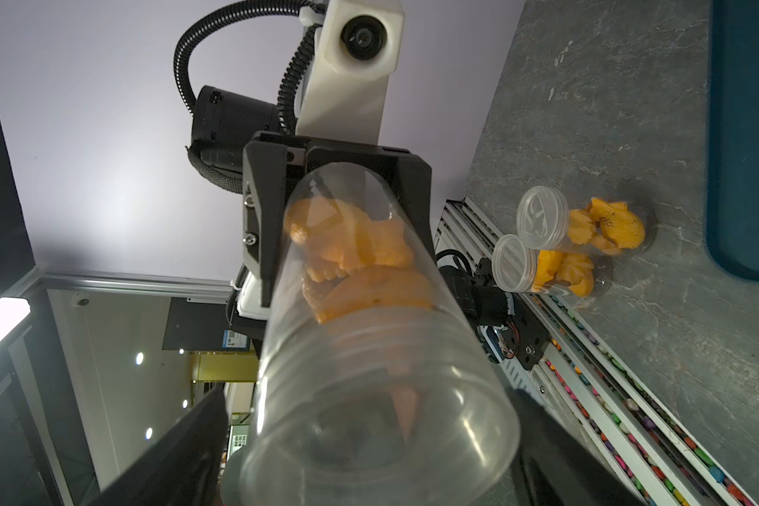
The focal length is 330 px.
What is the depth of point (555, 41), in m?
0.509
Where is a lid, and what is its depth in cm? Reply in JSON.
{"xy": [543, 204], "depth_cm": 34.4}
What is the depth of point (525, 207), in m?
0.368
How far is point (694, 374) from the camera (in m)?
0.300
